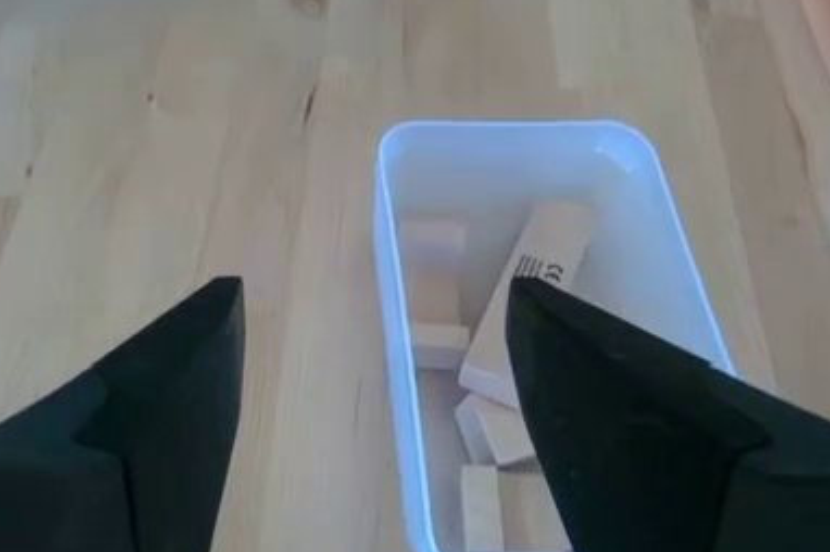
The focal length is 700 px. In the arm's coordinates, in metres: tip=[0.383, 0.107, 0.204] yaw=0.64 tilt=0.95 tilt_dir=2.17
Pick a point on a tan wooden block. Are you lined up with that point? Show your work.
Tan wooden block: pixel (546, 257)
Spot straight below the gripper: (314, 532)
Gap right in the image ≈ 0.107 m
Gap up in the image ≈ 0.114 m
Image right, in the arm's axes = (cos(yaw), sin(yaw)) = (cos(0.64), sin(0.64)) = (0.802, 0.597)
Image up, in the arm's axes = (-sin(yaw), cos(yaw)) = (-0.597, 0.802)
Move = gap right × image right + gap up × image up = 0.107 × (0.802, 0.597) + 0.114 × (-0.597, 0.802) = (0.018, 0.155) m
Goal = tip + move = (0.383, 0.107) + (0.018, 0.155) = (0.401, 0.262) m
Length of the move = √(0.018² + 0.155²) = 0.156 m
Lined up (within 0.02 m)? 0.156 ≥ 0.02, so no
